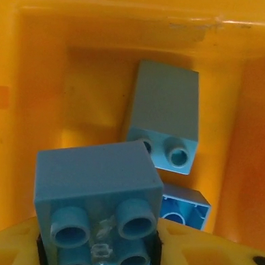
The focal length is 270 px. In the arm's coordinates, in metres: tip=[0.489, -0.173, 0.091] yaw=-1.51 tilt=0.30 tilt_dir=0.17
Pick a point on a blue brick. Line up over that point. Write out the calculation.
Blue brick: at (95, 185)
Where the gripper would land: (99, 230)
Error right in the picture ≈ 0.000 m
Error up in the picture ≈ 0.025 m
Picture right, in the arm's axes = (cos(yaw), sin(yaw)) = (cos(-1.51), sin(-1.51)) = (0.061, -0.998)
Picture up, in the arm's axes = (-sin(yaw), cos(yaw)) = (0.998, 0.061)
Move = error right × picture right + error up × picture up = 0.000 × (0.061, -0.998) + 0.025 × (0.998, 0.061) = (0.025, 0.002) m
New position = tip + move = (0.489, -0.173) + (0.025, 0.002) = (0.514, -0.171) m
Length of the move = √(0.025² + 0.002²) = 0.025 m
Lined up before the move (within 0.02 m)? 0.025 ≥ 0.02, so no
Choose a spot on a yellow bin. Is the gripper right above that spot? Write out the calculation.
Yellow bin: at (2, 98)
Where the gripper would land: (99, 230)
Error right in the picture ≈ -0.028 m
Error up in the picture ≈ 0.047 m
Picture right, in the arm's axes = (cos(yaw), sin(yaw)) = (cos(-1.51), sin(-1.51)) = (0.061, -0.998)
Picture up, in the arm's axes = (-sin(yaw), cos(yaw)) = (0.998, 0.061)
Move = error right × picture right + error up × picture up = -0.028 × (0.061, -0.998) + 0.047 × (0.998, 0.061) = (0.045, 0.031) m
New position = tip + move = (0.489, -0.173) + (0.045, 0.031) = (0.534, -0.142) m
Length of the move = √(0.045² + 0.031²) = 0.055 m
Lined up (within 0.02 m)? 0.055 ≥ 0.02, so no
